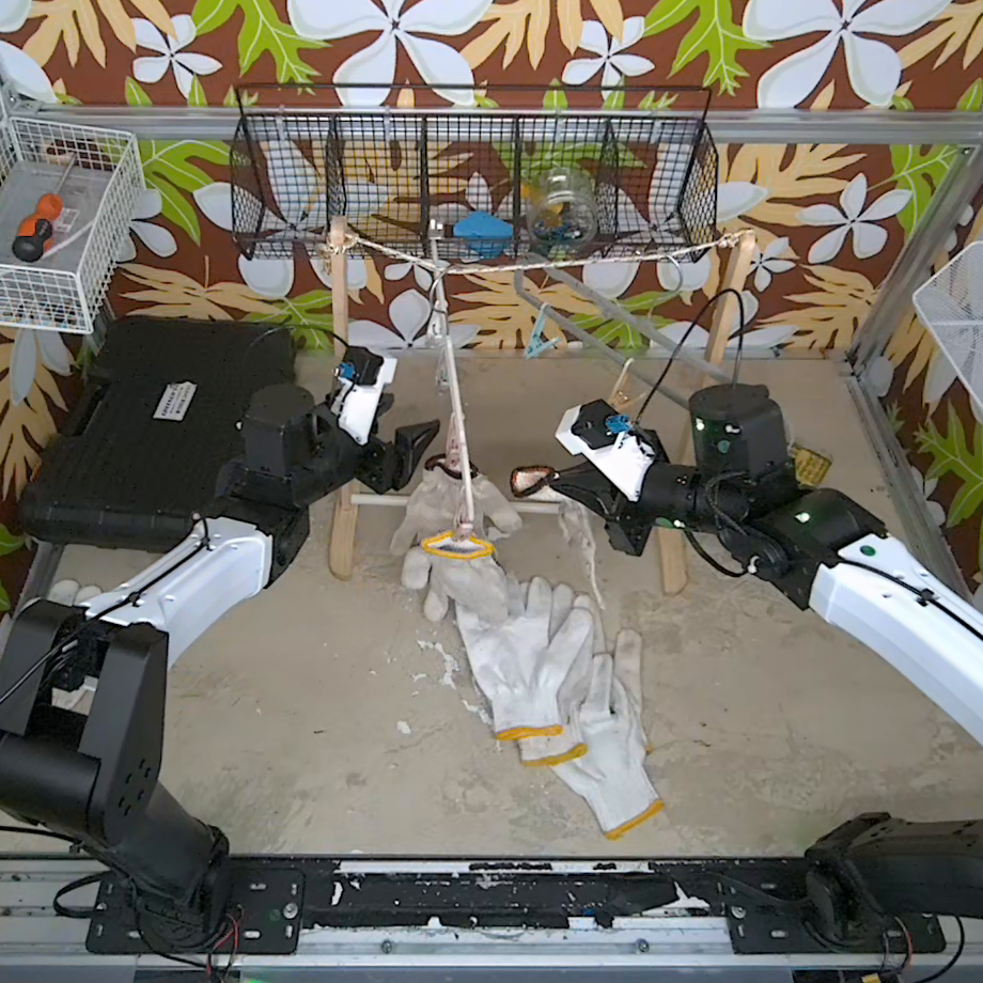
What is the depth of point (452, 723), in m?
0.877
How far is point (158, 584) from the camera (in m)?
0.540
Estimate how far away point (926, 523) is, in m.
1.090
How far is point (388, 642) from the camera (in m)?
0.936
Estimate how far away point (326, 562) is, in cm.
99.4
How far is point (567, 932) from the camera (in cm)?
74.6
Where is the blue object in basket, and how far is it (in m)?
(480, 232), 0.959 m
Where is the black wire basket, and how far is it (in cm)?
(431, 170), 99.3 cm
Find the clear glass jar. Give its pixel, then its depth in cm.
(565, 218), 99.5 cm
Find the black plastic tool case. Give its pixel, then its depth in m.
(127, 459), 1.010 m
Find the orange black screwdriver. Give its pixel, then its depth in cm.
(36, 233), 81.2 cm
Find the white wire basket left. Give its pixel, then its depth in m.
(28, 219), 0.815 m
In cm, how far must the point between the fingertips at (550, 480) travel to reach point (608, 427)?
13.7
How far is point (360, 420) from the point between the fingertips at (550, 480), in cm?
19.6
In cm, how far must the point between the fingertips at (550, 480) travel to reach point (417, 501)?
20.1
